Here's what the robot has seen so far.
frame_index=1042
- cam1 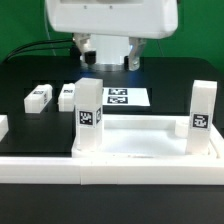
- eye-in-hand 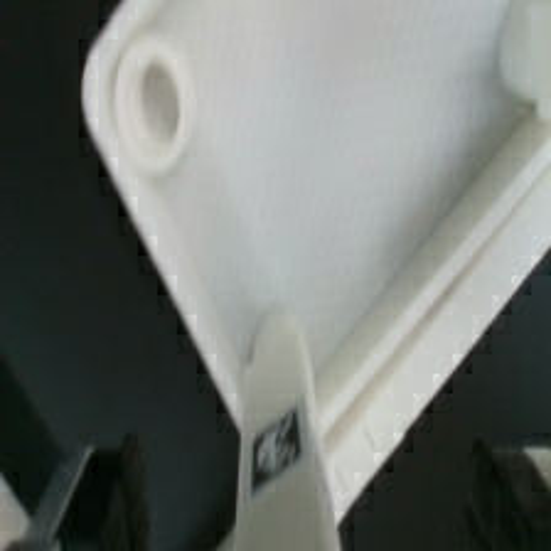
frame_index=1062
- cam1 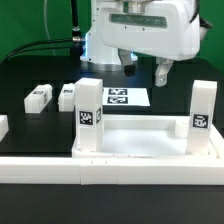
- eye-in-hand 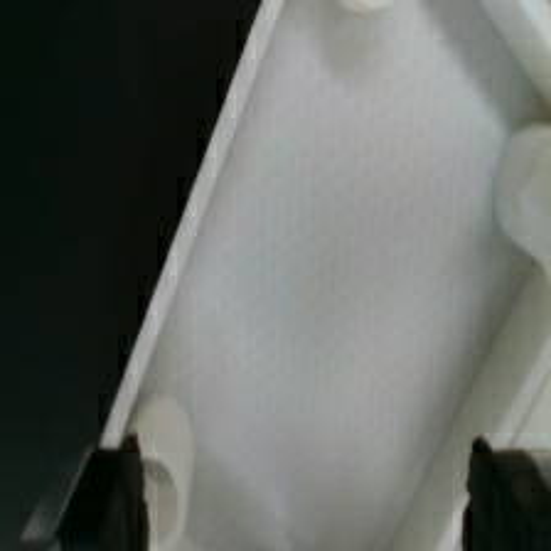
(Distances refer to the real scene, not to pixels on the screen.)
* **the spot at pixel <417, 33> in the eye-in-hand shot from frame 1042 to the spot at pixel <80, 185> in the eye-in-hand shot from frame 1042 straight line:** 18.4 cm.
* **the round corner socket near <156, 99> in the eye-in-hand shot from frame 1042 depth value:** 20.2 cm.
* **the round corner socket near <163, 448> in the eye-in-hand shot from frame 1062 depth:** 17.7 cm.
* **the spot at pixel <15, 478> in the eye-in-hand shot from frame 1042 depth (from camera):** 23.9 cm.
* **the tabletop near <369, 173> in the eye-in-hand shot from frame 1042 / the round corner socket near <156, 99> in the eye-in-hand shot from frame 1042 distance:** 11.6 cm.
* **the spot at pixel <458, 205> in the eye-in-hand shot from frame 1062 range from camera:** 18.3 cm.
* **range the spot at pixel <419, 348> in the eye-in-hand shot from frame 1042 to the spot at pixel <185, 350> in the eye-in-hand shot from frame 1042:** 13.1 cm.
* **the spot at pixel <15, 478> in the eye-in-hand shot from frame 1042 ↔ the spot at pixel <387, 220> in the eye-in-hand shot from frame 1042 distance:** 24.1 cm.
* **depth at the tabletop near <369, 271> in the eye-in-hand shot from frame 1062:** 18.7 cm.
